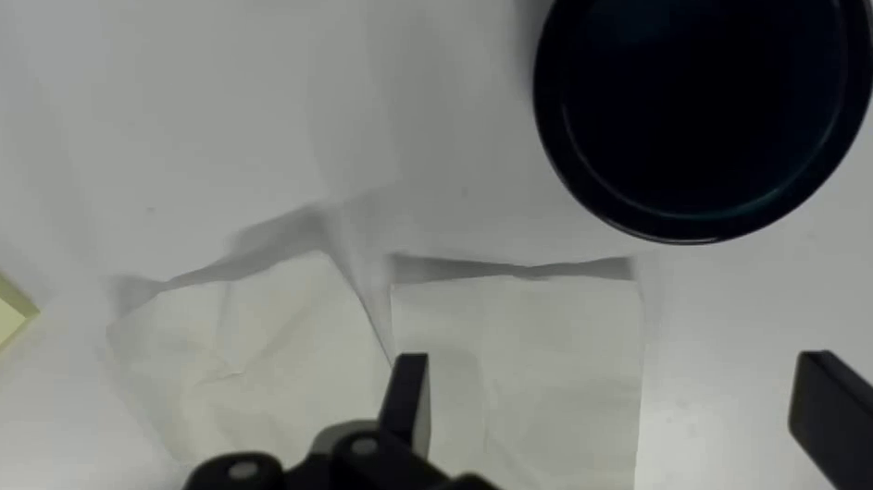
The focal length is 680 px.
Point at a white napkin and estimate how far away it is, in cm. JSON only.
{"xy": [250, 355], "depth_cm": 33.3}
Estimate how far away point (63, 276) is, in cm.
32.3
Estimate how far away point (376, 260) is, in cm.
32.1
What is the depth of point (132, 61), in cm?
29.1
